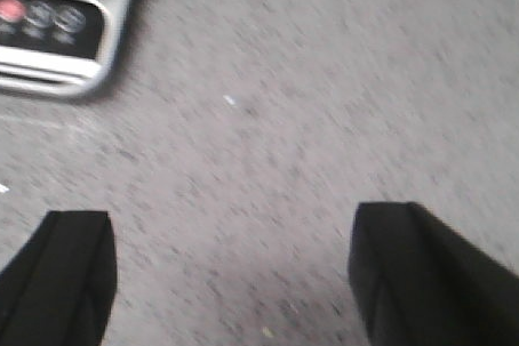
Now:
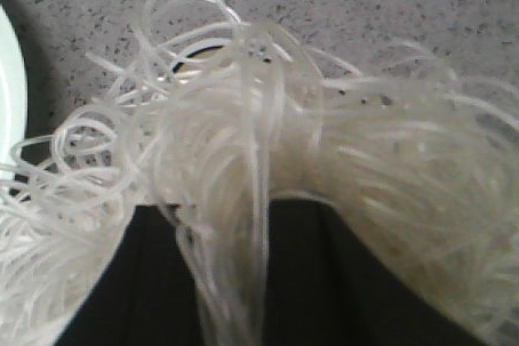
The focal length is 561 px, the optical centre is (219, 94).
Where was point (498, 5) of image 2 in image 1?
out of view
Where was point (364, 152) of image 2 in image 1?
out of view
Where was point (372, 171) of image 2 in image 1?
out of view
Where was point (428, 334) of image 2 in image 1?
on the gripper
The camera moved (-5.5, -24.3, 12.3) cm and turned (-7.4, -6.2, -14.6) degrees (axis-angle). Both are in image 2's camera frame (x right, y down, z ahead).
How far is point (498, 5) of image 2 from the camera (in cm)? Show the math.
Same point in image 1: out of view, so can't triangulate
Estimated depth: about 24.6 cm
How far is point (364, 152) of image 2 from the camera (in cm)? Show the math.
Same point in image 1: out of view, so can't triangulate
Estimated depth: about 13.4 cm
